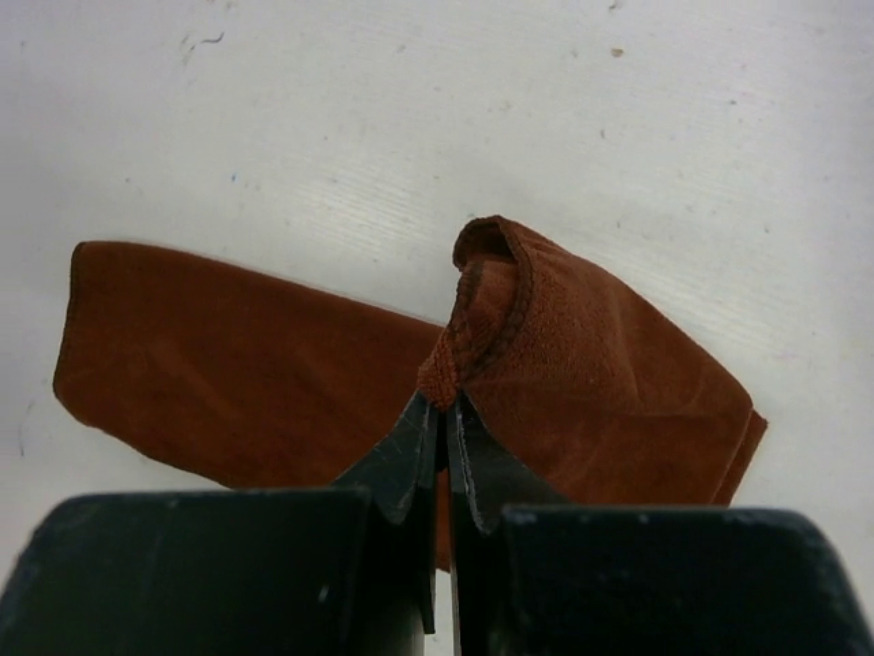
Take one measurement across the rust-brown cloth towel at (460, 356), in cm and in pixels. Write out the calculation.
Physical size ~ 42.4 cm
Edge pixels: (63, 339), (722, 368)
Apparent size = sqrt((722 - 63)**2 + (368 - 339)**2) = 660 px
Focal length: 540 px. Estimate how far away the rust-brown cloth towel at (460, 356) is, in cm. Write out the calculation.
Distance = focal length * physical size / apparent size = 540 * 42.4 / 660 = 34.7 cm
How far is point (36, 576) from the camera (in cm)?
3.1
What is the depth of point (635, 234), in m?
0.312
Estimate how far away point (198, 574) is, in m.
0.031
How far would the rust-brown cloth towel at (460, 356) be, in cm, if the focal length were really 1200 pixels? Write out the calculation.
Distance = focal length * physical size / apparent size = 1200 * 42.4 / 660 = 77.1 cm
